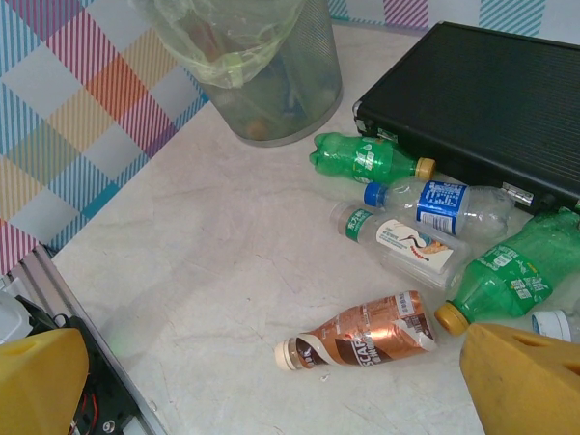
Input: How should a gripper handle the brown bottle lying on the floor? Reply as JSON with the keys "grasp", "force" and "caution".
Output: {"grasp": "around the middle of the body, across its width", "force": "gentle", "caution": "thin plastic can crumple or roll away"}
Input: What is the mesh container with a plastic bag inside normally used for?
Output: Holding rubbish
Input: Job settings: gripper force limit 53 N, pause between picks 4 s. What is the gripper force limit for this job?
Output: The gripper force limit is 53 N.
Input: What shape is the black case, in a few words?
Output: A flat rectangular box
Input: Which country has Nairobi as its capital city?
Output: Nairobi is the capital of Kenya.
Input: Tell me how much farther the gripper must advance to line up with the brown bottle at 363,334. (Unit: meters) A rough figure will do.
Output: roughly 0.20 meters
